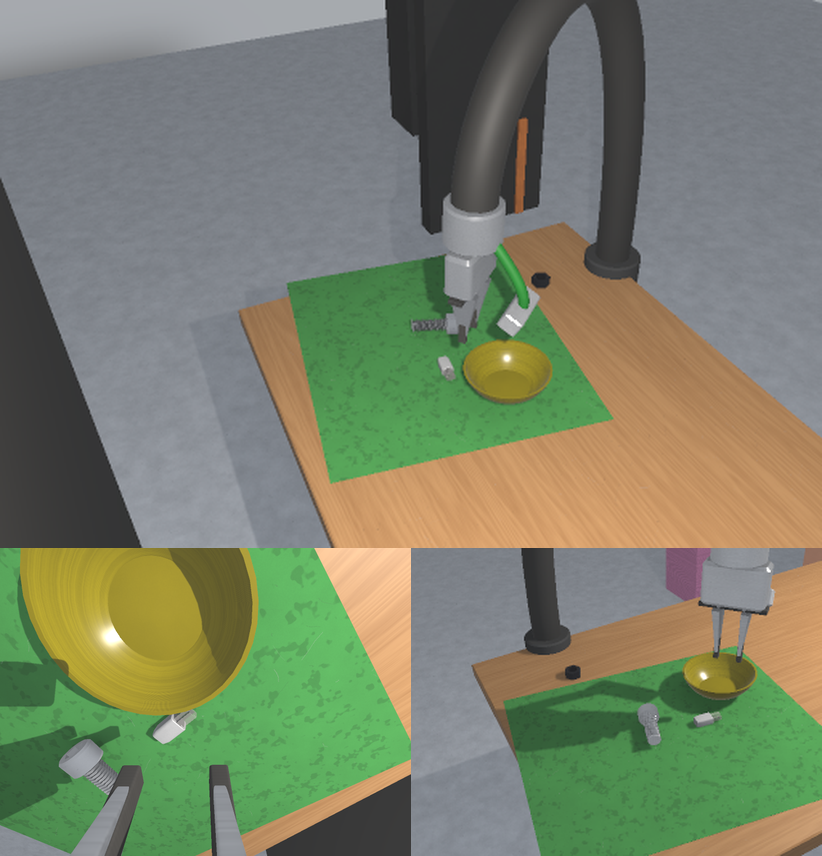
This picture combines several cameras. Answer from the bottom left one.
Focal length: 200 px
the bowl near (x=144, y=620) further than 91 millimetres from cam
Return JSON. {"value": true}
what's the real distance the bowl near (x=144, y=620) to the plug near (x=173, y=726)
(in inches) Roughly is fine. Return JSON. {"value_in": 3}
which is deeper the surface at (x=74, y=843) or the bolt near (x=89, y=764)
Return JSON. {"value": "surface at (x=74, y=843)"}
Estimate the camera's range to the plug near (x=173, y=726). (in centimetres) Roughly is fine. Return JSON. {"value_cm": 17}
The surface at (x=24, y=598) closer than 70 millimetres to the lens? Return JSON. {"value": false}
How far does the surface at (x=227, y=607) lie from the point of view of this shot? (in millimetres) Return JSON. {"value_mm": 119}
